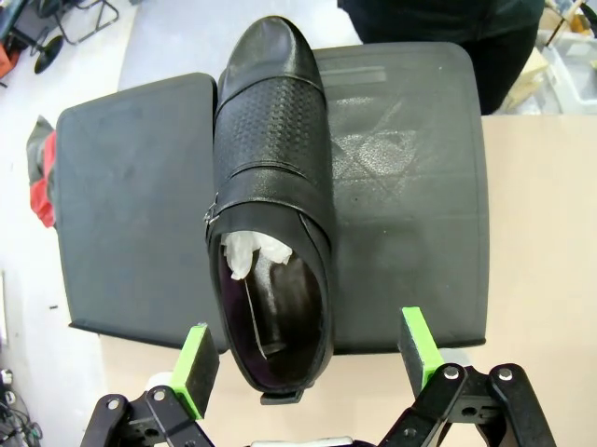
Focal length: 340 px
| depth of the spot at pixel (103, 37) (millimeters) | 1755 |
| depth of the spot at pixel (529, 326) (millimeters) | 292 |
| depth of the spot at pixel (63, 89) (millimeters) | 1764 |
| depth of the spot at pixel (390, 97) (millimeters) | 246 |
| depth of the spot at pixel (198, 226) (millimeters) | 282 |
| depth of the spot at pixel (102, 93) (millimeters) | 1655 |
